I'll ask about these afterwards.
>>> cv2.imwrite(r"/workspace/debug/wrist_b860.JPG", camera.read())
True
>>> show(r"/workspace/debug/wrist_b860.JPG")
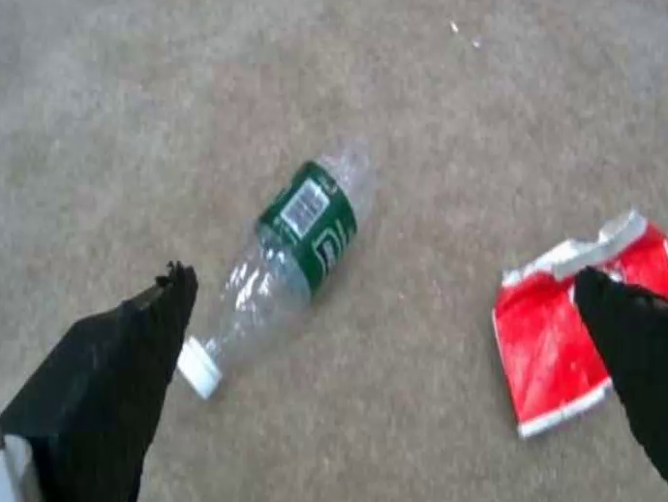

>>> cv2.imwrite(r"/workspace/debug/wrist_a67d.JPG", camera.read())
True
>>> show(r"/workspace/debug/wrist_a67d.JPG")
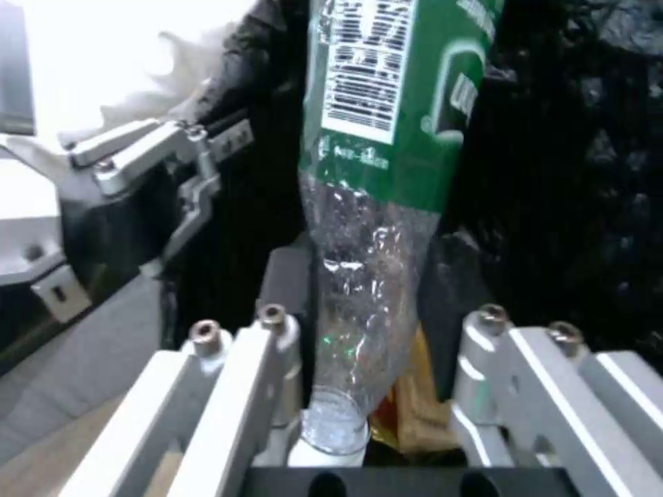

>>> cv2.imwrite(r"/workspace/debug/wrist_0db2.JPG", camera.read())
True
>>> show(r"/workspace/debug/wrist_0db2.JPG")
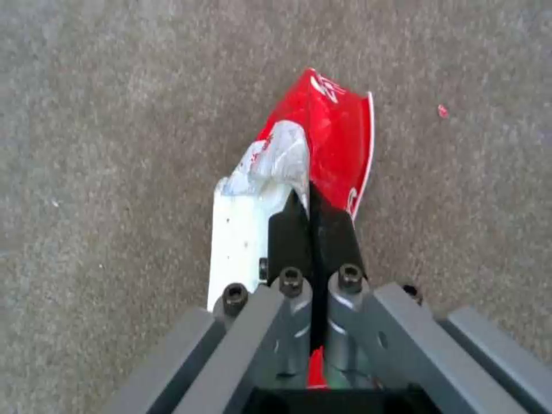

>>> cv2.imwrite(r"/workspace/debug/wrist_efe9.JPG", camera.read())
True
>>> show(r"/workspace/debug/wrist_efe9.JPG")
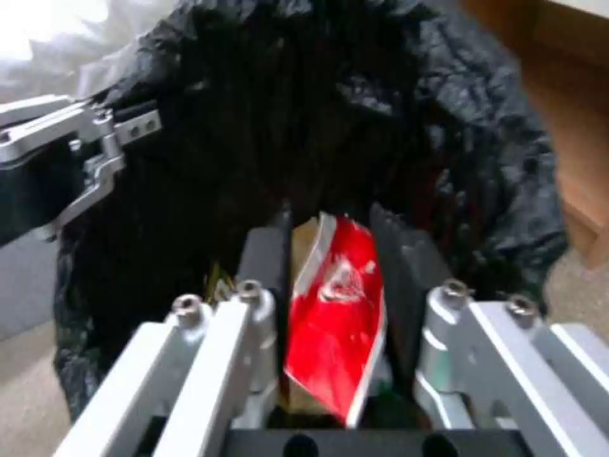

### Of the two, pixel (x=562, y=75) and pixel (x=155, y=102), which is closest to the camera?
Pixel (x=155, y=102).

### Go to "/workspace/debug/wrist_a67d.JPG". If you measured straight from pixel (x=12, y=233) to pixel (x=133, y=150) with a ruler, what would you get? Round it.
5 centimeters.

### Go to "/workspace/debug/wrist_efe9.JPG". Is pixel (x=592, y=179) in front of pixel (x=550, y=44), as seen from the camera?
Yes.

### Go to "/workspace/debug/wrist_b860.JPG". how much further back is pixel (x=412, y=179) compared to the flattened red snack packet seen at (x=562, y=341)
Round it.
11 centimeters.

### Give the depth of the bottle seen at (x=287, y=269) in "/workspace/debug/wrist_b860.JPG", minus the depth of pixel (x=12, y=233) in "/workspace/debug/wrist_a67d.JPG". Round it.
20 centimeters.

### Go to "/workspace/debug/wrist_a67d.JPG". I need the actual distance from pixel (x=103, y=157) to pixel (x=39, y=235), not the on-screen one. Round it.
4 centimeters.

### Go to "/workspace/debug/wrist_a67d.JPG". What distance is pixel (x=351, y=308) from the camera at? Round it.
11 centimeters.

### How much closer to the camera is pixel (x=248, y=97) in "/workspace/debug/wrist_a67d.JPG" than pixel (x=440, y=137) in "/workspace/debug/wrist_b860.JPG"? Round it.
23 centimeters.

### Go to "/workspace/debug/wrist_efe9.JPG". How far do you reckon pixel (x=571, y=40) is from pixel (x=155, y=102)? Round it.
84 centimeters.

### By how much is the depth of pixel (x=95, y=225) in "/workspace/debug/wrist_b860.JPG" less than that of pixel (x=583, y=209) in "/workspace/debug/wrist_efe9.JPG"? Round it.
8 centimeters.

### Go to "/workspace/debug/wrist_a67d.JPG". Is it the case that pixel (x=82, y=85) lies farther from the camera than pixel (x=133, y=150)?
Yes.

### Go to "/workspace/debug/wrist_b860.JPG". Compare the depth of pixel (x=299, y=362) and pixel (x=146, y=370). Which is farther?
Pixel (x=299, y=362).

